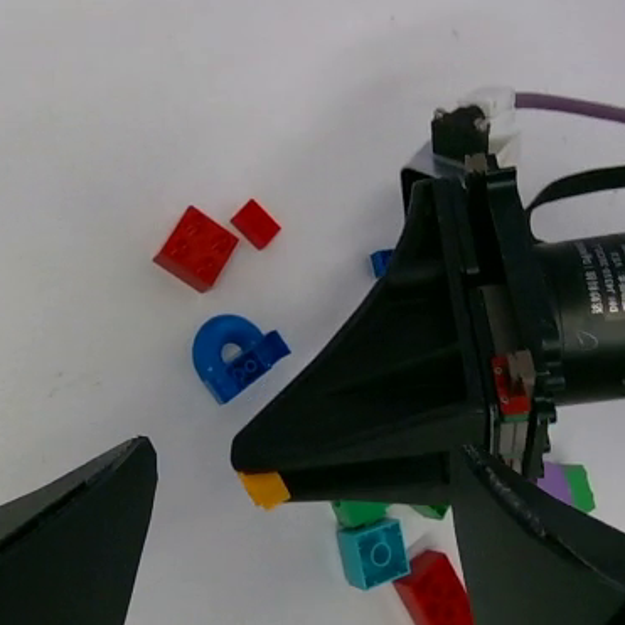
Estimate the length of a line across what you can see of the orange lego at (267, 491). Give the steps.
True span ≈ 1.4 cm
Opposite edges: (246, 491), (288, 491)
Span in the image = 288 - 246 = 42 px
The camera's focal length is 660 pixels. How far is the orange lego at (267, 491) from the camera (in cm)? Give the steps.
Distance from the camera = focal length * true span / span in the image = 660 * 1.4 / 42 = 22.0 cm
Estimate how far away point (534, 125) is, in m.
0.49
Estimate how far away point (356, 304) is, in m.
0.40
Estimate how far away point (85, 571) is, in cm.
10.8
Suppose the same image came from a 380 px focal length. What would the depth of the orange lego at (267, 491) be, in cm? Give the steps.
Distance from the camera = focal length * true span / span in the image = 380 * 1.4 / 42 = 12.7 cm
